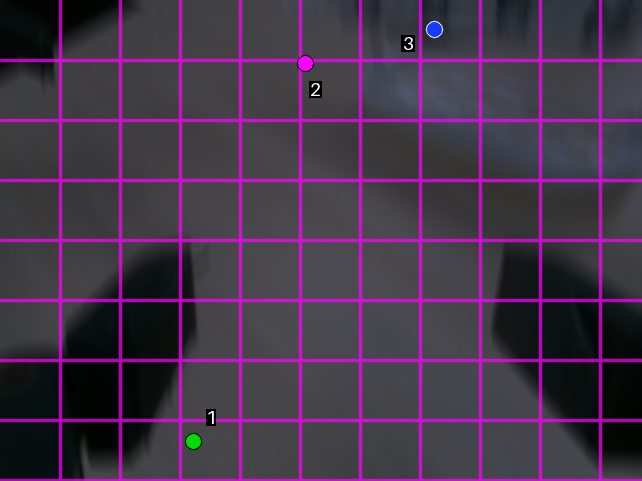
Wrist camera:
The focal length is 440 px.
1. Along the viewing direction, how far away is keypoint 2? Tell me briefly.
Roughly 0.352 m.
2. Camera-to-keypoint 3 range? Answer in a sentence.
The camera is 0.204 m from keypoint 3.
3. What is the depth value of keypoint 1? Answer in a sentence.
Its depth is about 0.184 m.
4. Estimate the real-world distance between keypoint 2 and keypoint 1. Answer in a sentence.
They're about 0.288 m apart.
